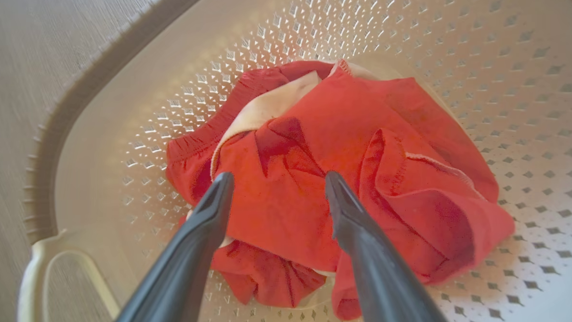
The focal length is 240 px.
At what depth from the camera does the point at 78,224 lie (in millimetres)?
139

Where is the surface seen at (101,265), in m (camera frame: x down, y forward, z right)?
(0.064, 0.143, -0.112)

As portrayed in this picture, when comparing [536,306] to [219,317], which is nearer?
[536,306]

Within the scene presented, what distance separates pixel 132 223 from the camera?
16.9cm

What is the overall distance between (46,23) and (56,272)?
0.352 metres

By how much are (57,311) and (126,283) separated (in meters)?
0.265

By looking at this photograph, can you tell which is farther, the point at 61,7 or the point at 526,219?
the point at 61,7

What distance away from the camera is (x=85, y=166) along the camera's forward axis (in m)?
0.135

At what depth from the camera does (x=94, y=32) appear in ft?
1.006

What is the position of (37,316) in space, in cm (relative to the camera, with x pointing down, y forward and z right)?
(7.6, 11.0, -12.1)

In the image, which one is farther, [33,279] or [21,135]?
[21,135]

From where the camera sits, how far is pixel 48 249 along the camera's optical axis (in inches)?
4.85

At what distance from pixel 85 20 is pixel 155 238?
1.120ft

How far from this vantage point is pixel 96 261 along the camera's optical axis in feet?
0.462

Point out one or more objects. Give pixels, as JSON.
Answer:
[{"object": "basket", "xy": [139, 56]}, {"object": "red clothing", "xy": [389, 127]}]

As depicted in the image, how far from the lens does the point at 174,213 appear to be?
196 millimetres

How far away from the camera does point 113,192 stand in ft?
0.514
